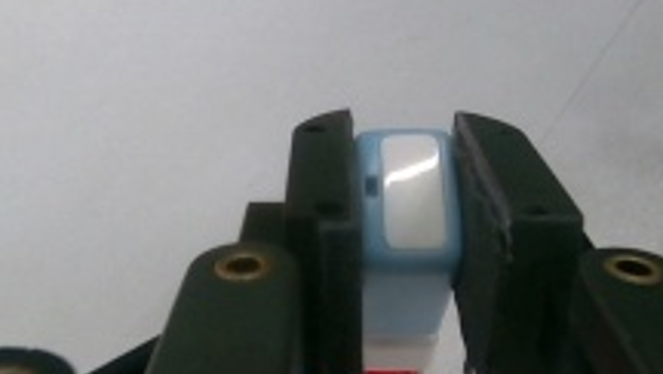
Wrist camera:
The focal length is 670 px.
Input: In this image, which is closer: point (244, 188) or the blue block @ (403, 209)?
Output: blue block @ (403, 209)
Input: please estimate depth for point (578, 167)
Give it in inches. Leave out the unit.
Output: 11.6
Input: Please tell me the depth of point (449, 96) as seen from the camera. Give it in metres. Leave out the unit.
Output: 0.320
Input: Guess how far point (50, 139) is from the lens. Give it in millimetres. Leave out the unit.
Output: 282
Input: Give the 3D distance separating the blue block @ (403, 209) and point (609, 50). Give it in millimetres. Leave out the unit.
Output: 299
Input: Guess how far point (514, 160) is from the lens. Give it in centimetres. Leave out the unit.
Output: 9.6
